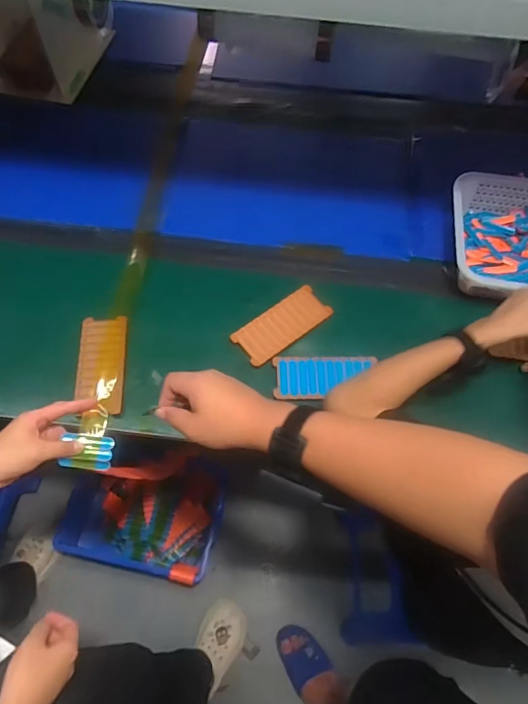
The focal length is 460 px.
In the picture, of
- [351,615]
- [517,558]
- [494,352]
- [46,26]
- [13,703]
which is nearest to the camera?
[517,558]

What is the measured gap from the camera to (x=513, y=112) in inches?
36.04

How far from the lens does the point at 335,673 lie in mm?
1212

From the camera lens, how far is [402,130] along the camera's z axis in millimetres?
1046

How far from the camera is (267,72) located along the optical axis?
41.53 inches

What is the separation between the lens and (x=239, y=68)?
106.6cm

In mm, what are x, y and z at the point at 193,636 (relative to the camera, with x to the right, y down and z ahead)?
(-196, 787, 1276)

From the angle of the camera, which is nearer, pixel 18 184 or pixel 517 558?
pixel 517 558

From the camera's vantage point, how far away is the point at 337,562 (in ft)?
4.308

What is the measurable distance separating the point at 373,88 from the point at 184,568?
4.139ft

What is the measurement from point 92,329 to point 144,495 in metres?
0.665

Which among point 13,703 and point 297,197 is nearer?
point 13,703

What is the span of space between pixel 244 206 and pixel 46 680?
0.926 meters

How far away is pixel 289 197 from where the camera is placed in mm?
1066

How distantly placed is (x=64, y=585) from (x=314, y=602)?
69.4 centimetres

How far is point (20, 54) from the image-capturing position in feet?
3.321

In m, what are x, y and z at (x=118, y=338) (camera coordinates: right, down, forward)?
(-0.251, -0.023, 0.794)

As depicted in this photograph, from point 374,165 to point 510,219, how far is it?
1.031 ft

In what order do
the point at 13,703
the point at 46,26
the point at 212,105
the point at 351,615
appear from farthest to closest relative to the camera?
the point at 351,615, the point at 212,105, the point at 46,26, the point at 13,703

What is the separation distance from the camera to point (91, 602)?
127.8cm

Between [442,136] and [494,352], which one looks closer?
[494,352]

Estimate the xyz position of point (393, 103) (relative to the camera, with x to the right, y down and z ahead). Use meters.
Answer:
(0.288, -0.551, 1.022)

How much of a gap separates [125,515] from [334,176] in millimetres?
1082
